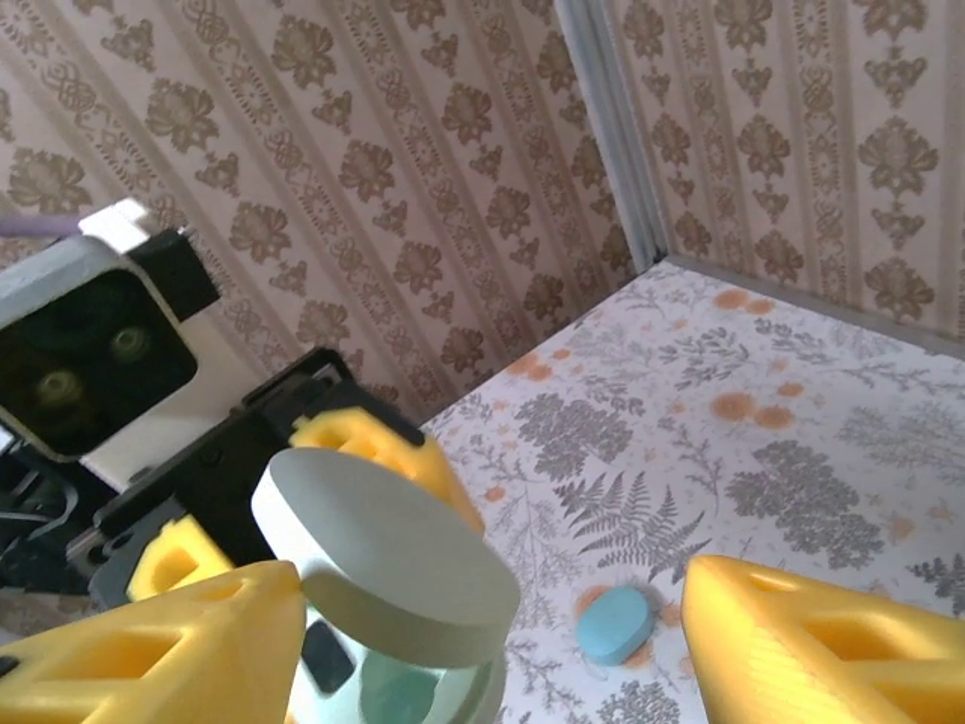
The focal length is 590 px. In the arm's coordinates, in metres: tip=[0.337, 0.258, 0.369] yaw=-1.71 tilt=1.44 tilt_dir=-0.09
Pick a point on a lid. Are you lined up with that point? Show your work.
Lid: pixel (383, 558)
Going straight down, the gripper lands: below the image
Gap right in the image ≈ -0.019 m
Gap up in the image ≈ 0.008 m
Image right, in the arm's axes = (cos(yaw), sin(yaw)) = (cos(-1.71), sin(-1.71)) = (-0.139, -0.990)
Image up, in the arm's axes = (-sin(yaw), cos(yaw)) = (0.990, -0.139)
Move = gap right · image right + gap up · image up = -0.019 · (-0.139, -0.990) + 0.008 · (0.990, -0.139) = (0.011, 0.018) m
Target = tip + move = (0.337, 0.258) + (0.011, 0.018) = (0.348, 0.276) m
Length of the move = √(0.011² + 0.018²) = 0.021 m
Lined up (within 0.02 m)? 0.021 ≥ 0.02, so no
